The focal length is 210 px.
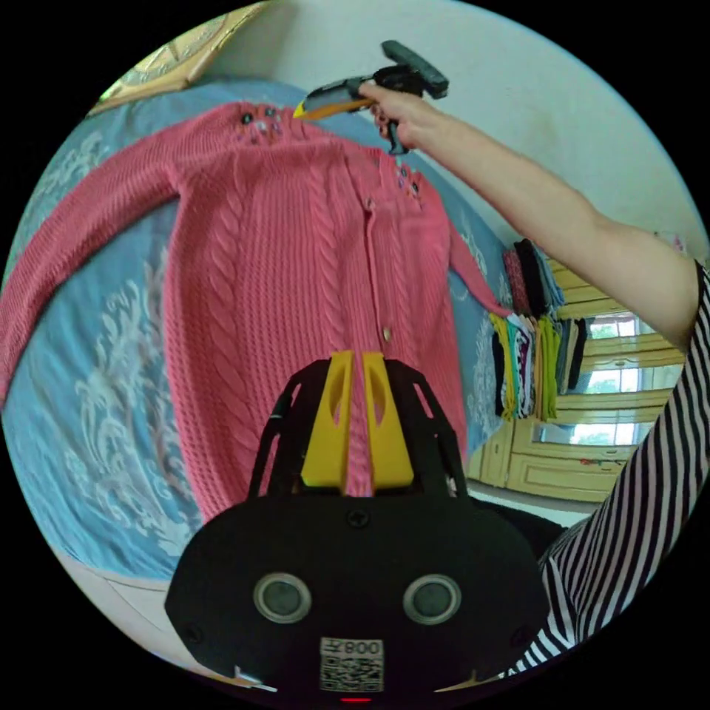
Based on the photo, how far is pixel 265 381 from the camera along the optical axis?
0.698 feet

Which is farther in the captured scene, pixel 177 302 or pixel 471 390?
pixel 471 390

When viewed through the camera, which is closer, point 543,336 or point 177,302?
point 177,302

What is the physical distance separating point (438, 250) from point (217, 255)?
1.353 feet

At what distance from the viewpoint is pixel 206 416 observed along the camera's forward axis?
0.170 metres

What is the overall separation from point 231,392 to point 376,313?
21.8 centimetres

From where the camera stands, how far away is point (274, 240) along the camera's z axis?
0.216 metres

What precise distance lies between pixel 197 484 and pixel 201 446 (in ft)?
0.141

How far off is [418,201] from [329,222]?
26.9cm

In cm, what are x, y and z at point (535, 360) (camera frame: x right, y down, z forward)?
(58.5, -0.4, 54.3)

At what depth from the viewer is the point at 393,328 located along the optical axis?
32.3cm

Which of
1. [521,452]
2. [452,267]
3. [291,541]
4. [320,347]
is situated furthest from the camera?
[521,452]

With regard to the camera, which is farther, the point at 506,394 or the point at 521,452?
the point at 521,452

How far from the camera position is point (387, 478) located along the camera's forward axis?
0.206ft

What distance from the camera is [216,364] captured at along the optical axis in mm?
182

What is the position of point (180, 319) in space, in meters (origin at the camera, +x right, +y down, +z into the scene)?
(-0.175, -0.042, 0.157)

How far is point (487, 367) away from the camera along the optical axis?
0.574 metres

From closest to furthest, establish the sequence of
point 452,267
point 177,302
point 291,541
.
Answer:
point 291,541, point 177,302, point 452,267

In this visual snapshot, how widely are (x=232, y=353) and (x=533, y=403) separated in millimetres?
830

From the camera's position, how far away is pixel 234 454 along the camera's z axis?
184 millimetres

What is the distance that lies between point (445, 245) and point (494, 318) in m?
0.363

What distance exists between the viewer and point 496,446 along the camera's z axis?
151.3cm

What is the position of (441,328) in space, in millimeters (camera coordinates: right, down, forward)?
(167, -68, 399)
